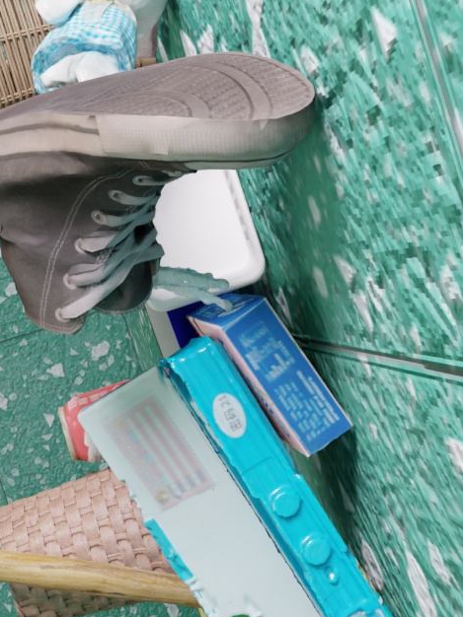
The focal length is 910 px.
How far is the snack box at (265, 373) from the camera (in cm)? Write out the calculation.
Edges: (225, 295), (334, 440)
Real span ≈ 11.1 cm
Apparent span = √((334 - 225)² + (440 - 295)²) = 181 px
Depth = focal length · real span / apparent span = 910 · 11.1 / 181 = 55.8 cm
